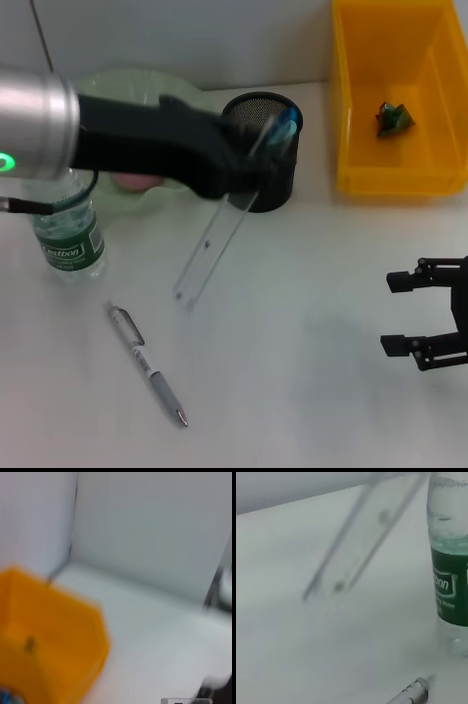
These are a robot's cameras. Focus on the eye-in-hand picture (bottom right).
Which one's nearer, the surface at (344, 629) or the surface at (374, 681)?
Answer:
surface at (374, 681)
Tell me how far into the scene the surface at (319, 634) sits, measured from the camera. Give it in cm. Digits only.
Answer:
53.2
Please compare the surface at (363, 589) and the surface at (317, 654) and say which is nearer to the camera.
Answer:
surface at (317, 654)
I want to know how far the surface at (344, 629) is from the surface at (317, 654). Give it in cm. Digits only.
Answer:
4.1
